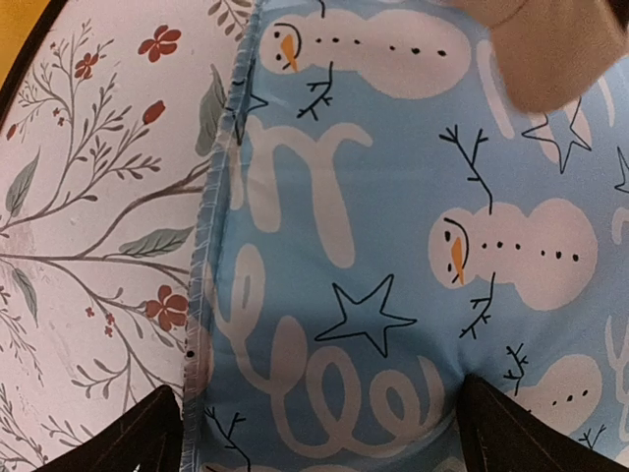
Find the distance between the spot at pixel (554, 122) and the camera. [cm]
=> ~9.2 cm
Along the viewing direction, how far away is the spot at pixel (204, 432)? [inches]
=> ~3.8 in
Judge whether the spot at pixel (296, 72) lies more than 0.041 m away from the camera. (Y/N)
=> Y
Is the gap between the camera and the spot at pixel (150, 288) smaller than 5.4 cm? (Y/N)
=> N
